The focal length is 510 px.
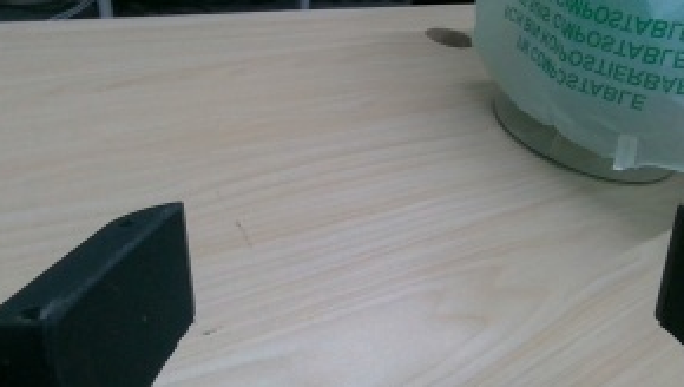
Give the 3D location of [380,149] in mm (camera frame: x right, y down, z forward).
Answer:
(25, -28, 324)

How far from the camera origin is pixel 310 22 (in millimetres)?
478

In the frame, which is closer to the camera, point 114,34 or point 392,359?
point 392,359

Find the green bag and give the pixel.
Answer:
(671, 36)

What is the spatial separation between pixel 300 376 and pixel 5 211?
0.517 feet

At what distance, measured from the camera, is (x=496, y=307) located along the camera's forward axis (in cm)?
23.3

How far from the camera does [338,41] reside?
1.478 ft

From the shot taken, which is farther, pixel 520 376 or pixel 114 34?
pixel 114 34

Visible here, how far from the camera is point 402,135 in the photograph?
0.340 meters

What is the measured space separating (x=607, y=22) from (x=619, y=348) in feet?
0.538

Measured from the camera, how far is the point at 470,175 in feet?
1.031

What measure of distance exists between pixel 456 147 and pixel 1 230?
0.830 feet

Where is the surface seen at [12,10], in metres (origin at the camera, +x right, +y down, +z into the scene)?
(-1.182, -0.660, 1.920)

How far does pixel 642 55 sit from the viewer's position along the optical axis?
10.03 inches

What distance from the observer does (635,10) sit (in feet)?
0.807

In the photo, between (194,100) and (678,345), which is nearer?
(678,345)

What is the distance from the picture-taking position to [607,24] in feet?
0.845

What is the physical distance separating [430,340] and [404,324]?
0.043 feet
